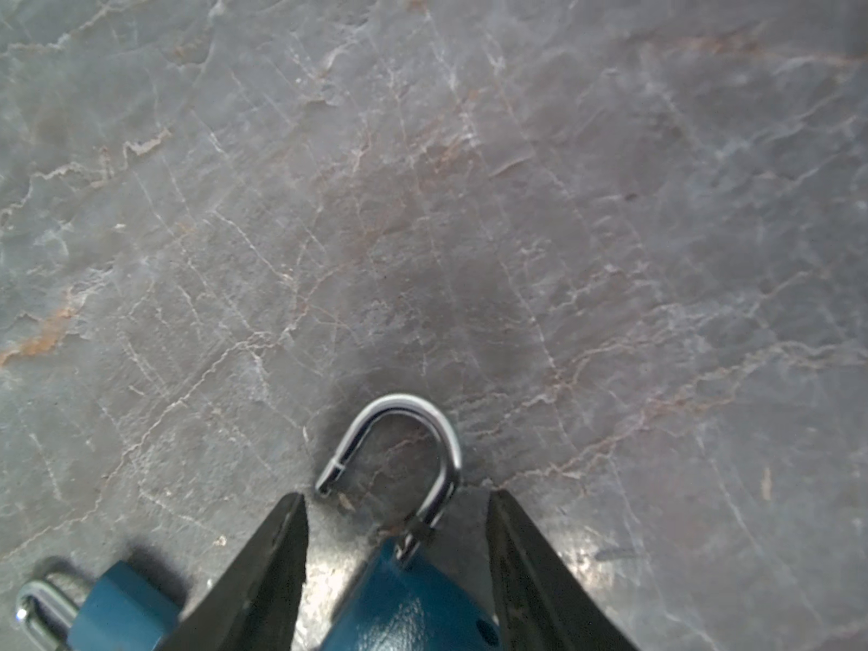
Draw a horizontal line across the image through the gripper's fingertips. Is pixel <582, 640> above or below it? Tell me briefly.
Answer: In the image, pixel <582, 640> is below the gripper's fingertips.
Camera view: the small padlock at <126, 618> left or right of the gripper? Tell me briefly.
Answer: Left, as far as I can tell.
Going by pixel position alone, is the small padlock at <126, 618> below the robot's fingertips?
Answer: Yes.
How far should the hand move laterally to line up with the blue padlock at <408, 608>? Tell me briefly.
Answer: Estimate: 0.004 meters to the right.
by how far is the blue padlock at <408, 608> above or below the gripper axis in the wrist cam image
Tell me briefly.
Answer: Should be 0.014 meters down.
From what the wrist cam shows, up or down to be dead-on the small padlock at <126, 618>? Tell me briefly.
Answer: Down from the camera's view.
